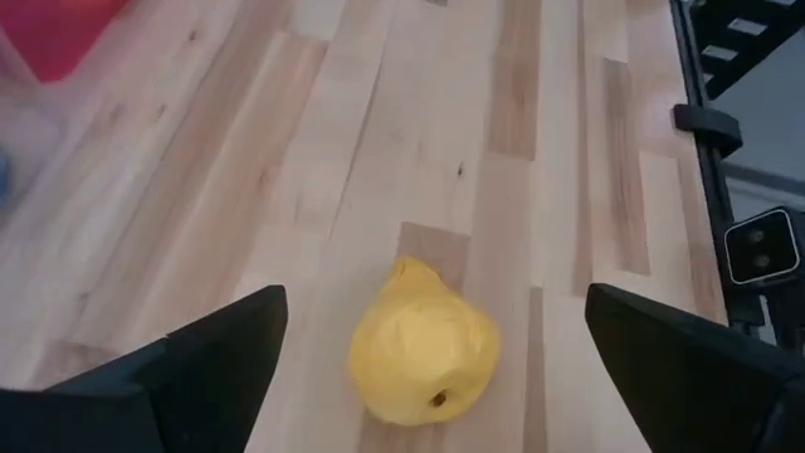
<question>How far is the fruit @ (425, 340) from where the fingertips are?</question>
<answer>The fruit @ (425, 340) is 6.9 centimeters away.</answer>
